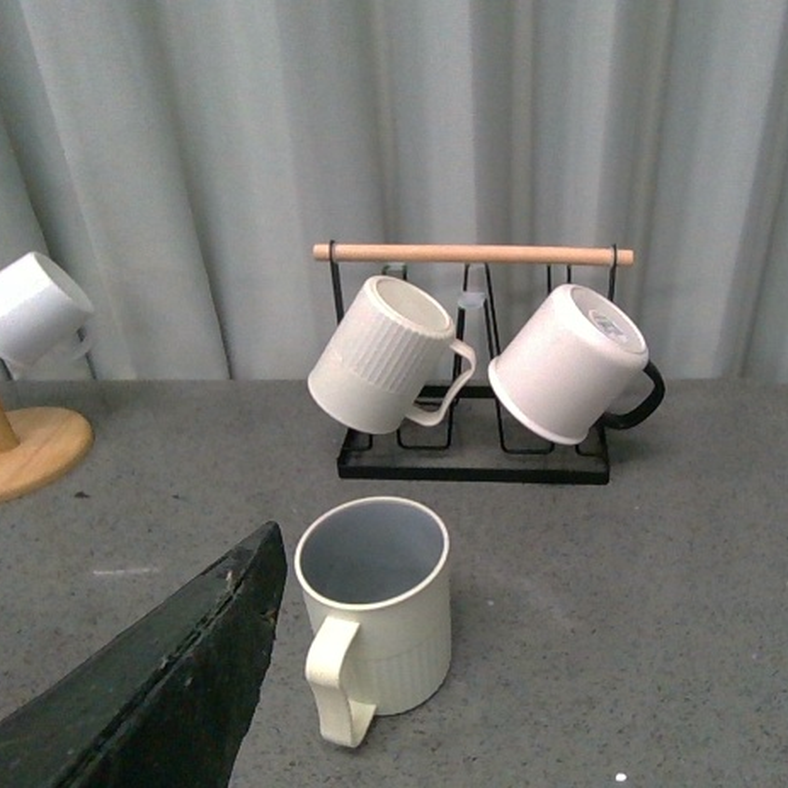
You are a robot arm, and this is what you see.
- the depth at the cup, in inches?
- 13.2 inches
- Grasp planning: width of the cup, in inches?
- 3.0 inches
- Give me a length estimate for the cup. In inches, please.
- 4.7 inches
